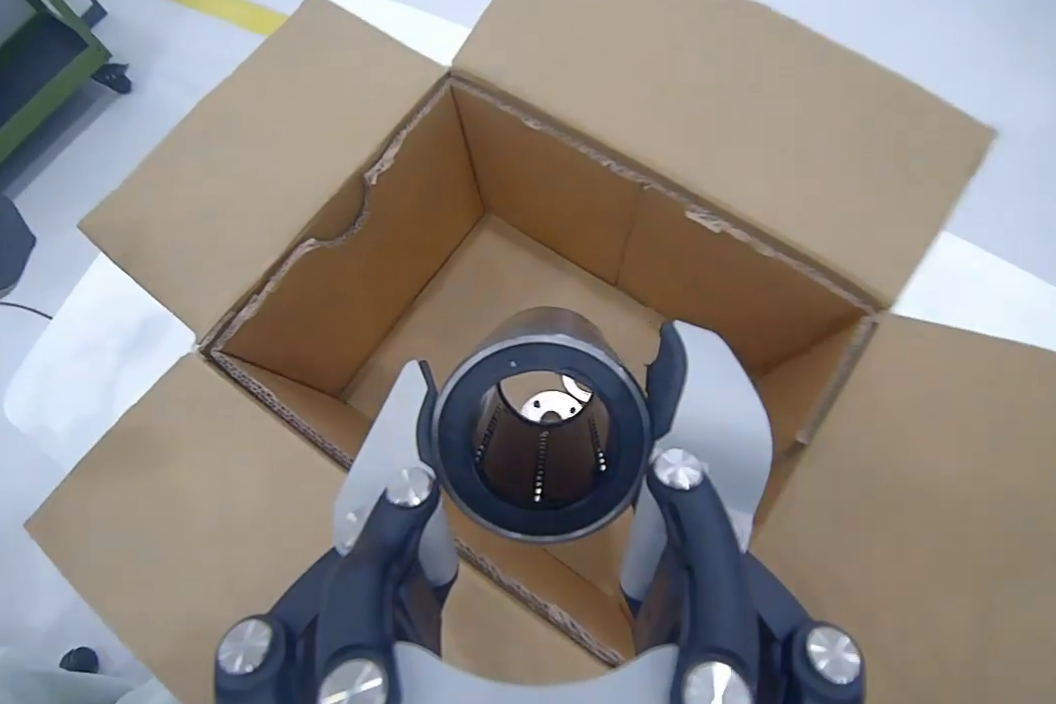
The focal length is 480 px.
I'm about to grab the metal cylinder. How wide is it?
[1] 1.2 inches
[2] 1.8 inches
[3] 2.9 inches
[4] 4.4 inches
2
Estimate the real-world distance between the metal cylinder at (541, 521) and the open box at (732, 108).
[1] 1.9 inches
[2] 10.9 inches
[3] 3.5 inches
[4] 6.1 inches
2
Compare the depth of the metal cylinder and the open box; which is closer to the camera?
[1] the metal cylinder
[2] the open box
1
